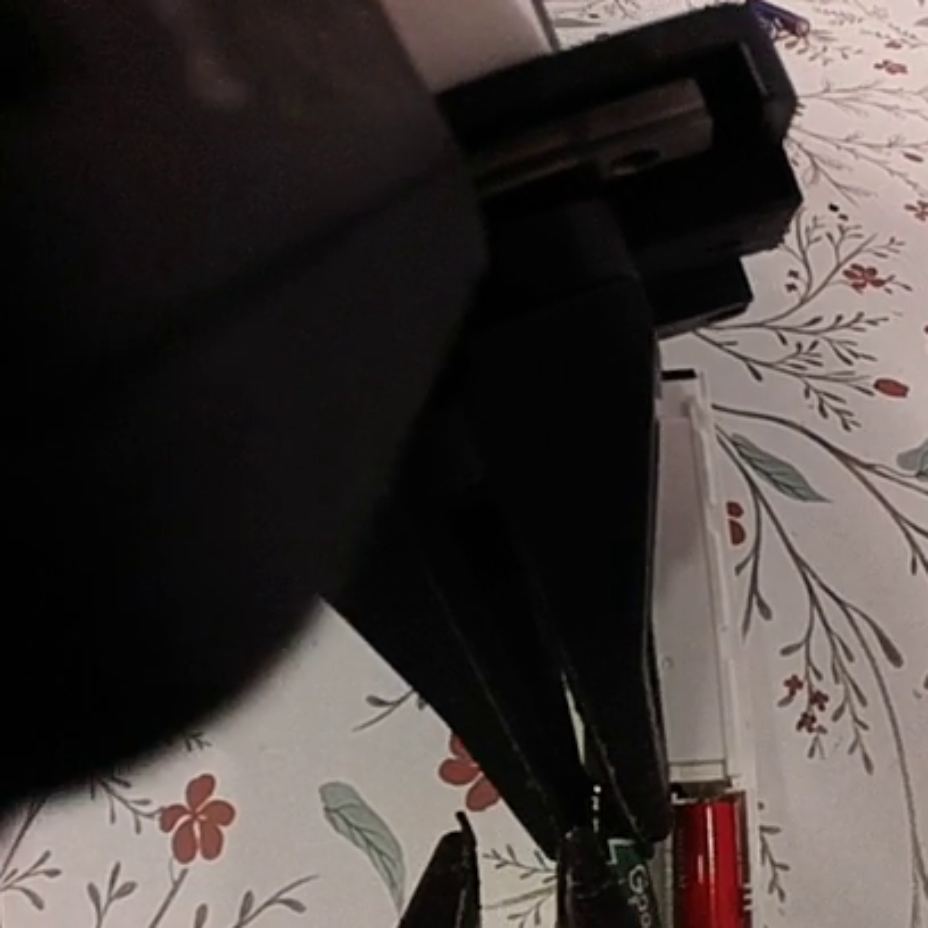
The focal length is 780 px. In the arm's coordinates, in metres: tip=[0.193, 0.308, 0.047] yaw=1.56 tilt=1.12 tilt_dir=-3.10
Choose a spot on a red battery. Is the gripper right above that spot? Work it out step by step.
Red battery: at (710, 858)
Where the gripper would land: (545, 895)
Gap right in the picture ~ 0.029 m
Gap up in the picture ~ 0.001 m
Picture right, in the arm's axes = (cos(yaw), sin(yaw)) = (cos(1.56), sin(1.56)) = (0.011, 1.000)
Picture up, in the arm's axes = (-sin(yaw), cos(yaw)) = (-1.000, 0.011)
Move = gap right * picture right + gap up * picture up = 0.029 * (0.011, 1.000) + 0.001 * (-1.000, 0.011) = (-0.001, 0.029) m
Goal = tip + move = (0.193, 0.308) + (-0.001, 0.029) = (0.192, 0.337) m
Distance to move = sqrt((-0.001)**2 + 0.029**2) = 0.029 m
Lined up (within 0.02 m)? 0.029 >= 0.02, so no
